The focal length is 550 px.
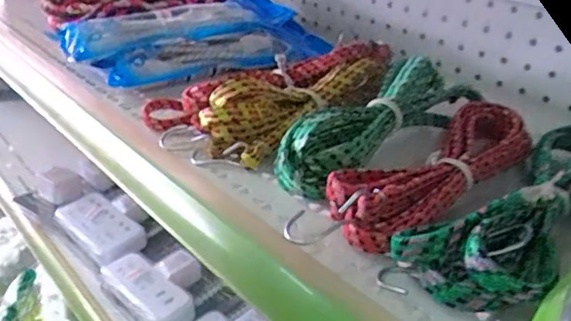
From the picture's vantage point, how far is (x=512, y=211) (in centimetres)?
30.5

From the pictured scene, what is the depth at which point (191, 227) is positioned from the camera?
366 millimetres

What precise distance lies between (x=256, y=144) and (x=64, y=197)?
599 mm

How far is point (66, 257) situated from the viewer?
0.788 metres

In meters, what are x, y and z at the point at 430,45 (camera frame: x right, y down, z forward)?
(0.161, -0.127, 0.607)

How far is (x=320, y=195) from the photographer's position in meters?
0.355

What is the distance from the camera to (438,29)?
588 millimetres

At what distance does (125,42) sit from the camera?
55.0 centimetres

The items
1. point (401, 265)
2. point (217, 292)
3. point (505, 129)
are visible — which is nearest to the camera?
point (401, 265)

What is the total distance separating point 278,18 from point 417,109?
268 millimetres

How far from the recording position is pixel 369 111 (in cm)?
39.4

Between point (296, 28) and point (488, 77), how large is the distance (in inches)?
8.66

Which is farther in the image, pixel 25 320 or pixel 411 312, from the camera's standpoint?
pixel 25 320

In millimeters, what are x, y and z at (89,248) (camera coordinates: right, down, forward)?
(-278, 125, 775)

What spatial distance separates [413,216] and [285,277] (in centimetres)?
8.2

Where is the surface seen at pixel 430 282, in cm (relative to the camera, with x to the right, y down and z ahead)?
(7.2, 6.0, 27.2)

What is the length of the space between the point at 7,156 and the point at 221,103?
2.778 feet

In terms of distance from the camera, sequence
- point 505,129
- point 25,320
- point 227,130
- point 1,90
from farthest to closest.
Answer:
point 1,90 > point 25,320 > point 505,129 > point 227,130

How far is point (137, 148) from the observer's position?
41.2cm

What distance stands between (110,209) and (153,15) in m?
0.367

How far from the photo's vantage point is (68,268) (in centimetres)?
77.1

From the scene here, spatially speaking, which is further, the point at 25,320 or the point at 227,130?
the point at 25,320

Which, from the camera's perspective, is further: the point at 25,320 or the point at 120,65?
the point at 25,320
